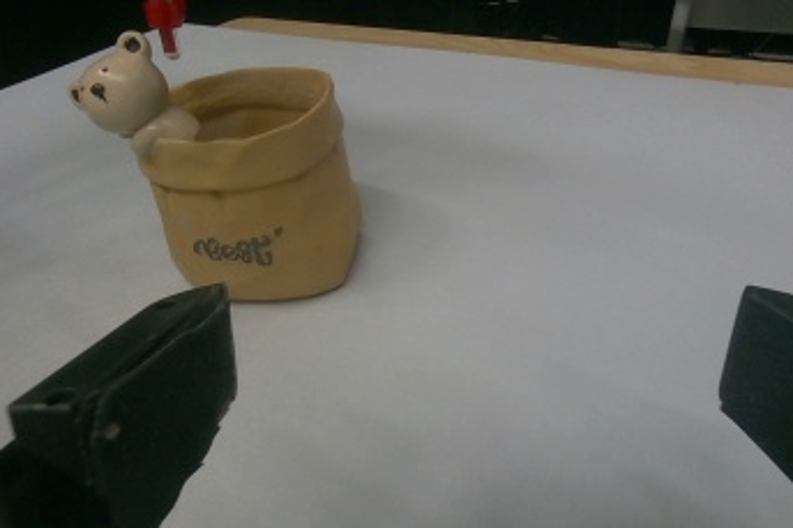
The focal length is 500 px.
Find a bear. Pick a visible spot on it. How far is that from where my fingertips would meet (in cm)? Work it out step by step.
Where the fingertips would meet: pixel (465, 305), depth ≈ 11.2 cm
Bear: pixel (118, 93), depth ≈ 15.8 cm
Forward = object depth − fingertip depth = 15.8 − 11.2 = 4.6 cm
Right of the fingertips ≈ -10.6 cm
Down from the fingertips ≈ -6.5 cm
Distance = √(forward² + right² + down²) = √(4.6² + (-10.6)² + (-6.5)²) = 13.3 cm
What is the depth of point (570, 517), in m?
0.140
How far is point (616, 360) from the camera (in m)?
0.177
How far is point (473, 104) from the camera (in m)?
0.341
